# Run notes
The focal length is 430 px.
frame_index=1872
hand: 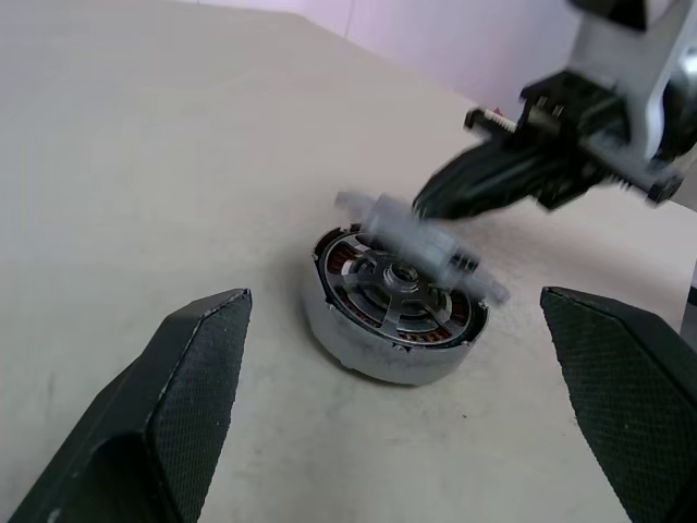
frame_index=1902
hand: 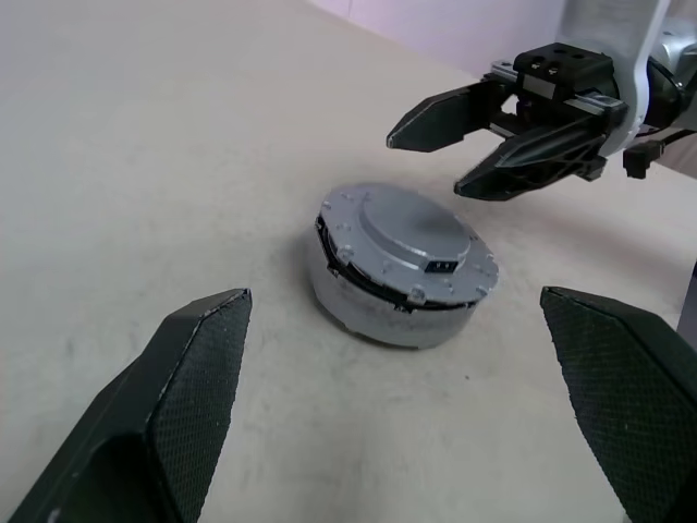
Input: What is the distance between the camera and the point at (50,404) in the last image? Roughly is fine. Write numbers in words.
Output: one hundred fifty millimetres
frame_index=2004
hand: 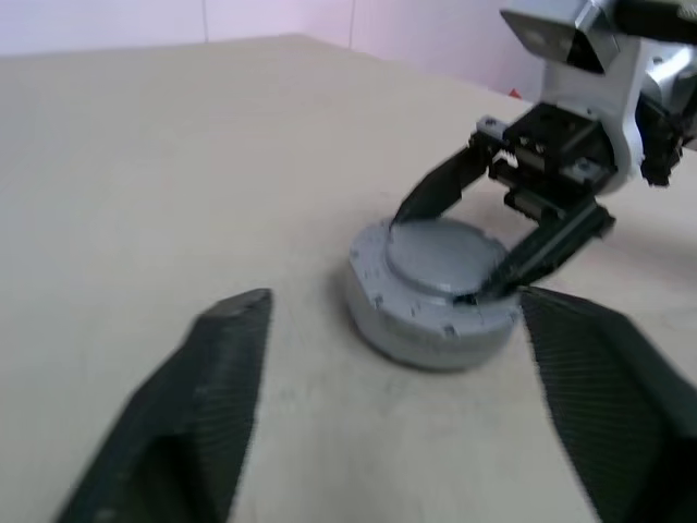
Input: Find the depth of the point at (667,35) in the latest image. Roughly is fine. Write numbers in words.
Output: one hundred fifty millimetres
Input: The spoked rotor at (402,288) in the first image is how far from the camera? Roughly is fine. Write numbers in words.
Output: two hundred eight millimetres
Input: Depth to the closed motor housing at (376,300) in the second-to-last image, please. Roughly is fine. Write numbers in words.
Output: one hundred eighty-four millimetres
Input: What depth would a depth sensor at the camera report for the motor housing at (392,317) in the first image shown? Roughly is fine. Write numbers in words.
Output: one hundred ninety-seven millimetres
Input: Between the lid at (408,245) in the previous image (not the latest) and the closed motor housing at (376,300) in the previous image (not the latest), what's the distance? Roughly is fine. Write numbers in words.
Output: twenty-nine millimetres
